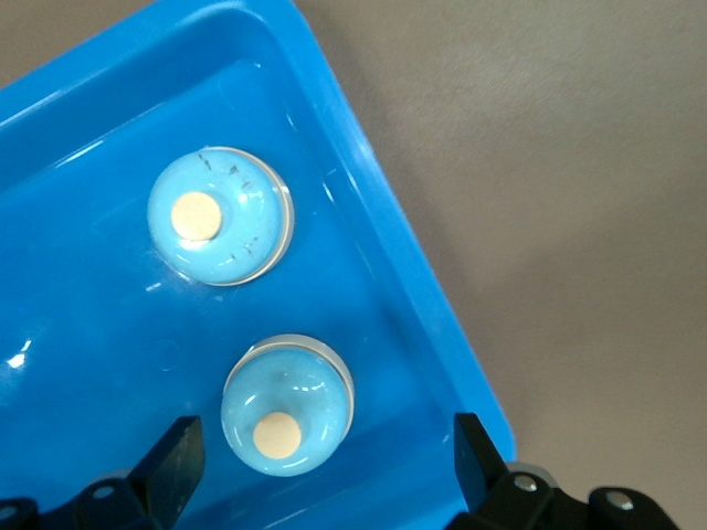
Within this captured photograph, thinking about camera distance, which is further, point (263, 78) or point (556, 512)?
point (263, 78)

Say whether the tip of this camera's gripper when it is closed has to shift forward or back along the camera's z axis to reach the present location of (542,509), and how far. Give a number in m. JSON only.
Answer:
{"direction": "back", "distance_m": 0.069}

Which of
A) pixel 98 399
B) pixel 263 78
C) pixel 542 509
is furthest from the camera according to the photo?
pixel 98 399

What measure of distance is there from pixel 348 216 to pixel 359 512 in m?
0.148

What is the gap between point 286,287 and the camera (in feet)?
0.712

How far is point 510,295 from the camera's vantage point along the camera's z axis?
0.216 m

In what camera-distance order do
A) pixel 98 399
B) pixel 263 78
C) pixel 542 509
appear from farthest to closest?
pixel 98 399 → pixel 263 78 → pixel 542 509

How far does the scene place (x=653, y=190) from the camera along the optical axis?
20.9 cm

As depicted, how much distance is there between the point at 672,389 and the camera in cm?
22.0

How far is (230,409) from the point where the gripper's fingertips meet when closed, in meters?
0.056

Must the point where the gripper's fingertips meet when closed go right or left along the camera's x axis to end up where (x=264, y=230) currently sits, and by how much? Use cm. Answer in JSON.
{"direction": "left", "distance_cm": 2.8}

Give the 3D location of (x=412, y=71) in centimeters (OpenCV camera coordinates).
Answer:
(2.7, -9.5, 20.5)

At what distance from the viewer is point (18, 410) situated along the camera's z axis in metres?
0.226

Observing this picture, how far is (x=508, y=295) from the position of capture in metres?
0.216

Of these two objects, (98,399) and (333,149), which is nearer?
(333,149)

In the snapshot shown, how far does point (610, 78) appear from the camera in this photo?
204 millimetres

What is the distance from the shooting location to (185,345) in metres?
0.222

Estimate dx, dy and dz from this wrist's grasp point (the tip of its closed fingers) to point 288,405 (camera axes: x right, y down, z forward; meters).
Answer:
(-0.019, 0.001, 0.023)

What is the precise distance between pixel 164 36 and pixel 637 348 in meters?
0.267

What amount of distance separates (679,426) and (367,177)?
20.9cm

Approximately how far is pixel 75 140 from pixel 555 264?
0.795ft

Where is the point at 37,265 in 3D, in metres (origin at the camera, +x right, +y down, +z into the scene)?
(-0.164, -0.001, 0.217)

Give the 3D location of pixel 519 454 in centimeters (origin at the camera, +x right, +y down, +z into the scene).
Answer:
(8.7, 10.0, 22.6)

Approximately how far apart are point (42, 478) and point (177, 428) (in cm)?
16.0

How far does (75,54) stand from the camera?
0.174 metres

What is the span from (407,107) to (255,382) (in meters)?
0.148

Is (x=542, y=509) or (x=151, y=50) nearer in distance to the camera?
(x=542, y=509)
